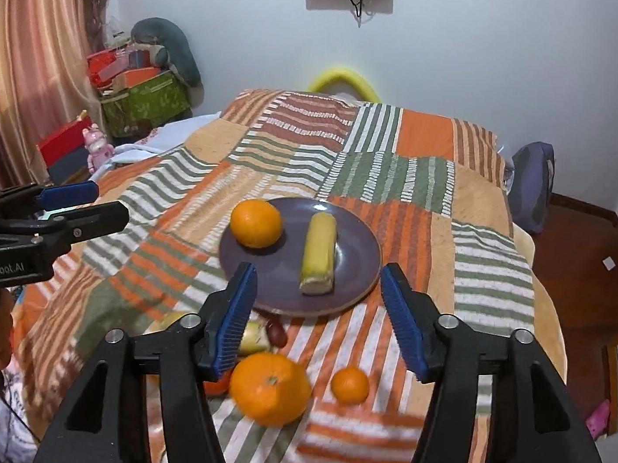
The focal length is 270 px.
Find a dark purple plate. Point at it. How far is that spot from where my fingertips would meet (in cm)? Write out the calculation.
Where the fingertips would meet: at (319, 277), depth ≈ 12.9 cm
Dark purple plate: at (358, 252), depth ≈ 32.6 cm
Ahead = object depth - fingertip depth = 32.6 - 12.9 = 19.7 cm
Right of the fingertips ≈ 4.9 cm
Down from the fingertips ≈ 2.4 cm
Total distance = √(ahead² + right² + down²) = √(19.7² + 4.9² + 2.4²) = 20.4 cm
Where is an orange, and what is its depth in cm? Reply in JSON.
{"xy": [270, 388], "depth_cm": 16.8}
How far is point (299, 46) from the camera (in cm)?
120.9
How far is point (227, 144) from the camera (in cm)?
52.0
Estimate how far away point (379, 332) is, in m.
0.25
